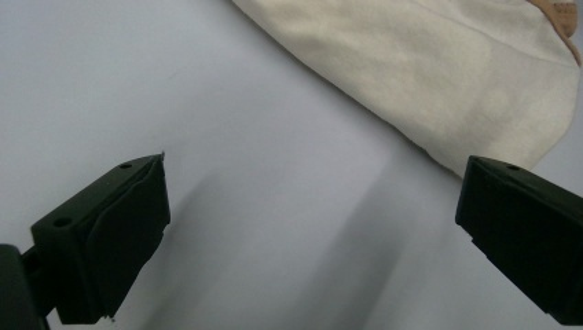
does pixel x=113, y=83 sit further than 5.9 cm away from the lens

yes

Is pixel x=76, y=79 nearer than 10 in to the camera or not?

yes

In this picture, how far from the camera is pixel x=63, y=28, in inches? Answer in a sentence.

From the viewpoint of this photo, pixel x=63, y=28 is 4.7 in away.

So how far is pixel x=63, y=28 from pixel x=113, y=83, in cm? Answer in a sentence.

The estimated distance from pixel x=113, y=83 to pixel x=63, y=28 is 3.4 cm.

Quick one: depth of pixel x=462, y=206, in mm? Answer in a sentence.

The estimated depth of pixel x=462, y=206 from the camera is 88 mm.

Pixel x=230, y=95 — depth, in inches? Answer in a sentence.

From the viewpoint of this photo, pixel x=230, y=95 is 4.7 in away.

